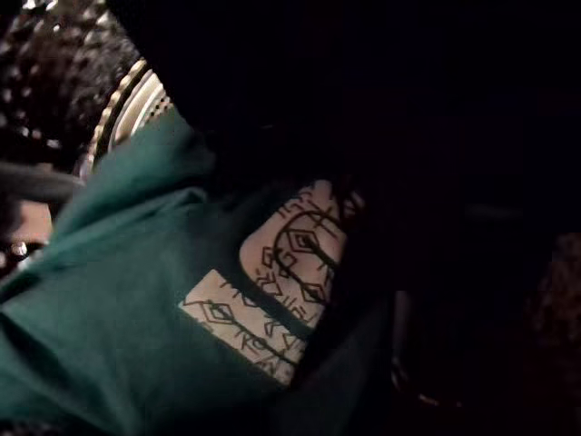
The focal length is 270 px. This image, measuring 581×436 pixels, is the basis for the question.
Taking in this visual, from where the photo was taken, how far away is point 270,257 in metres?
0.078

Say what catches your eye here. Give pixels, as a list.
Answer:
- perforated drum wall (54, 37)

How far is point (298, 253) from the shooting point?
0.078m

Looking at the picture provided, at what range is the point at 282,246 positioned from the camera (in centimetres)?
12.0

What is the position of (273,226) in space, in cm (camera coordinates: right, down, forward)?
(-0.7, 0.0, 8.1)

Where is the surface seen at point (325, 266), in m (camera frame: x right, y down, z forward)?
(0.008, 0.011, 0.073)

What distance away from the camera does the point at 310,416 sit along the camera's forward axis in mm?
74

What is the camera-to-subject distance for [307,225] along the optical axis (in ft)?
0.243

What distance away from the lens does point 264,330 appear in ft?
0.281

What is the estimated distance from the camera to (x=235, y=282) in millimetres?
74

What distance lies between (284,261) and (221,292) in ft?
0.156

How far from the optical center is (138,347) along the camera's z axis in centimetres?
7.5
